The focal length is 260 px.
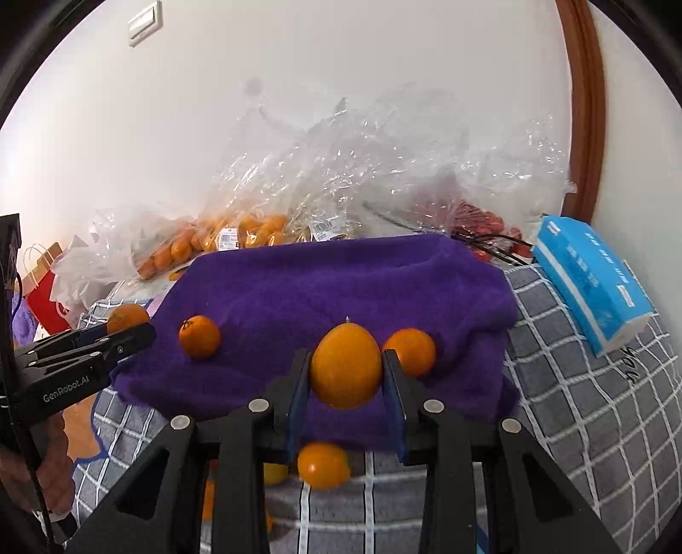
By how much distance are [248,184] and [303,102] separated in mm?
158

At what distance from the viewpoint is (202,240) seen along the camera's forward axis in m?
0.41

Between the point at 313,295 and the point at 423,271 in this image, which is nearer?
the point at 423,271

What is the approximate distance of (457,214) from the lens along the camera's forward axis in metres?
0.32

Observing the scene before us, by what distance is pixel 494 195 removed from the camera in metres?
0.32

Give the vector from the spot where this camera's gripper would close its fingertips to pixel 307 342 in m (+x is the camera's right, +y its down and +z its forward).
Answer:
(-0.037, 0.012, 0.106)

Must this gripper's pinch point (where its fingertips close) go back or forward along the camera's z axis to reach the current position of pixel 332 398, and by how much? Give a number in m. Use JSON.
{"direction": "back", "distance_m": 0.030}

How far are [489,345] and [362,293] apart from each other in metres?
0.14

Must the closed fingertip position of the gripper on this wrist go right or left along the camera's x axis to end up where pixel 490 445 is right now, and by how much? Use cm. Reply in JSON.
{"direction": "right", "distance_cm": 4.2}

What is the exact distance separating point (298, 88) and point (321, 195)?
0.20 meters

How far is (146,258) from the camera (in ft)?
1.10

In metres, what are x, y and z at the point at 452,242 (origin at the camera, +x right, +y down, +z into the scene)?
(0.118, -0.052, 0.271)

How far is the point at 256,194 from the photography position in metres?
0.36

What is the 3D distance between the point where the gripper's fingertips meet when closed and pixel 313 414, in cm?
5.2

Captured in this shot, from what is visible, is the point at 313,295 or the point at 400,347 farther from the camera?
the point at 313,295

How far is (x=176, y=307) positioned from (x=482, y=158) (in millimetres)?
493

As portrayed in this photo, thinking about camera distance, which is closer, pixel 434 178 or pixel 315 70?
pixel 434 178

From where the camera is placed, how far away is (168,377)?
19.5 centimetres

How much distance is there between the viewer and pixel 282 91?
1.041 feet

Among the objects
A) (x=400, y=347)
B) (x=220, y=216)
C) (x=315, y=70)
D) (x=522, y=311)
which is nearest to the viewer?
(x=400, y=347)

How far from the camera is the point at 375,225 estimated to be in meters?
0.32

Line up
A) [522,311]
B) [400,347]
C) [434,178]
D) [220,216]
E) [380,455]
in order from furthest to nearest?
[220,216], [434,178], [522,311], [400,347], [380,455]

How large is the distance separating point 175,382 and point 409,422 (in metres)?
0.21

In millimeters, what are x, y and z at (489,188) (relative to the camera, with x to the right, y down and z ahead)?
(210, -148, 323)

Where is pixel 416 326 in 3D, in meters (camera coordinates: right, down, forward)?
(0.061, 0.032, 0.222)

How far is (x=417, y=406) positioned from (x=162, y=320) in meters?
0.29

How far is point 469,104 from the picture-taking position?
0.31 m
